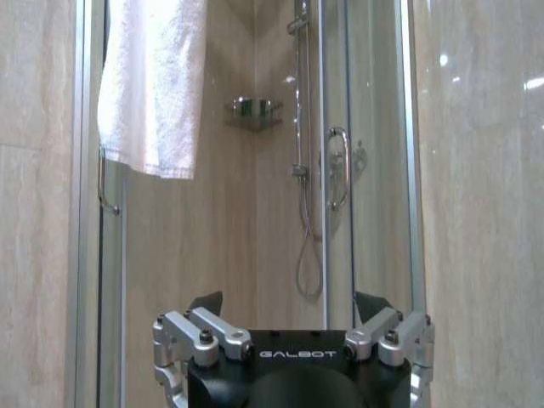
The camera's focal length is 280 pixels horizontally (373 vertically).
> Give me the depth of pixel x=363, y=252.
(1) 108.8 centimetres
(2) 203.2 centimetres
1
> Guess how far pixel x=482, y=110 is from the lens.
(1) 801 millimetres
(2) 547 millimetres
1
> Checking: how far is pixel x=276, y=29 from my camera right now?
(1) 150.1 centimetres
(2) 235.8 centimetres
1
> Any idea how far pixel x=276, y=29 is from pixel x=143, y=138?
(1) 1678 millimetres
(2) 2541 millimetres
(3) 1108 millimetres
3
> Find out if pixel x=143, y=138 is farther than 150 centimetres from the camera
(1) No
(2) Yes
1
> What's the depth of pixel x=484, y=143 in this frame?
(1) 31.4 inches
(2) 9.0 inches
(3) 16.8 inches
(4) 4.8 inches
1
